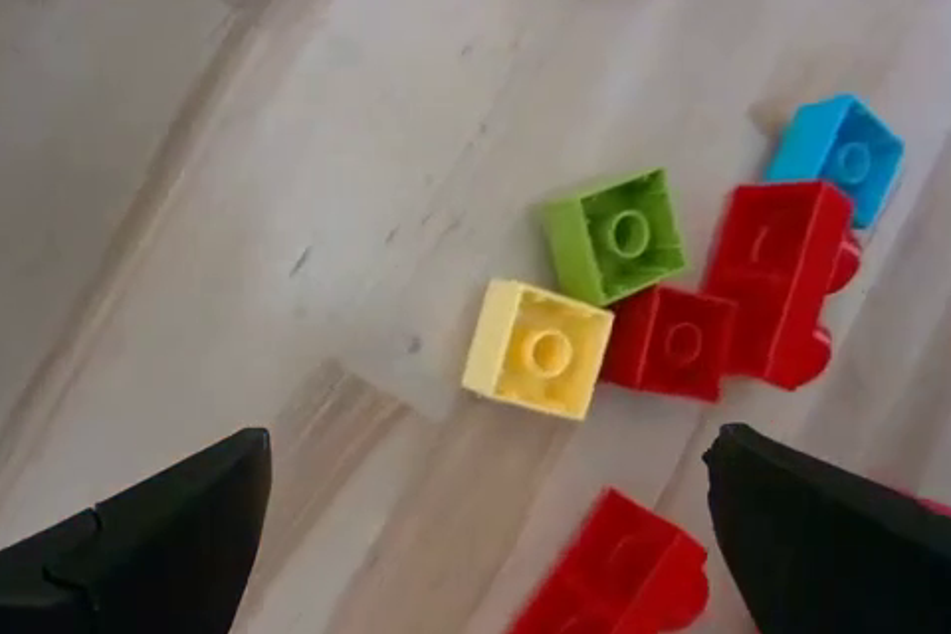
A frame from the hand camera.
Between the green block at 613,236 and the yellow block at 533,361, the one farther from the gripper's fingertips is the green block.
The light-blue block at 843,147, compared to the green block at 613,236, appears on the right side in the image.
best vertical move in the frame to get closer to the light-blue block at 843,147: up
